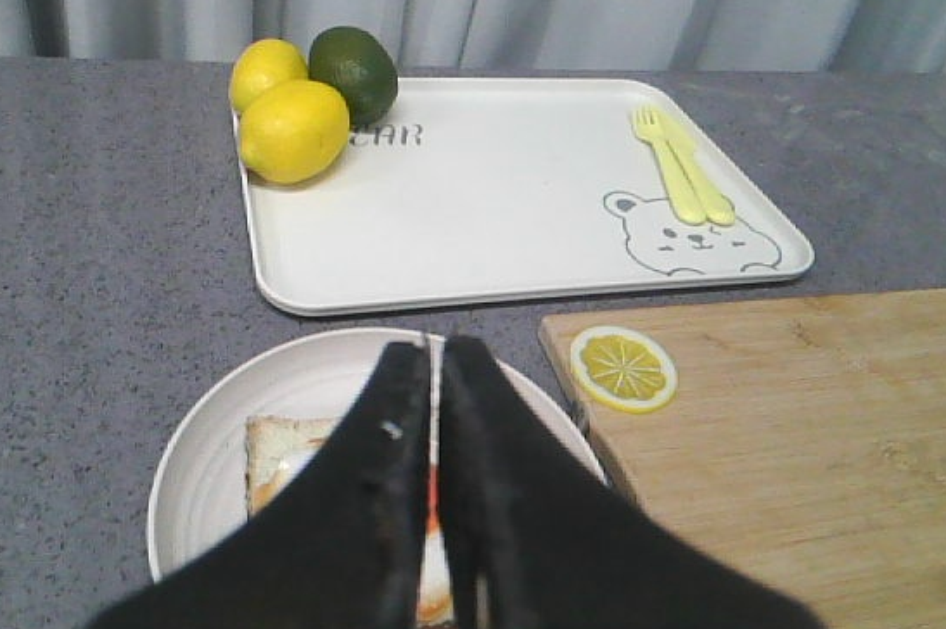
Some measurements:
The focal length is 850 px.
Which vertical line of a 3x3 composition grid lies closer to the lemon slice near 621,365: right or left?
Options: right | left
right
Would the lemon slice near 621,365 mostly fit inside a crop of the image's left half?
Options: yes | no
no
